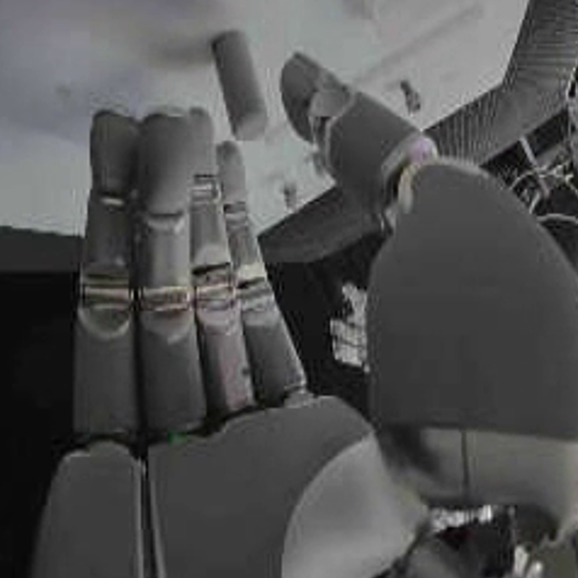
how far the small peg @ <239, 78> from the surface at <496, 127>
(Unit: inches) A rough figure will do. Number only.
Answer: 21
Say how much deeper the surface at <346, 222> sits than the surface at <496, 127>. (Unit: inches) A rough figure will do. Number only.
Answer: 7
Which is at a greater distance from the camera, the surface at <423, 76> or the small peg @ <239, 78>?
Answer: surface at <423, 76>
Range to the surface at <122, 246>, in inches? A rough figure will do. Number only.
Answer: 4
Quick one: the surface at <355, 42> nearer the lens than the surface at <57, 23>? (yes/no)
Answer: No.
What depth would a depth sensor at the camera report for the surface at <435, 40>, in inches? A rough figure will do. Number only.
Answer: 7
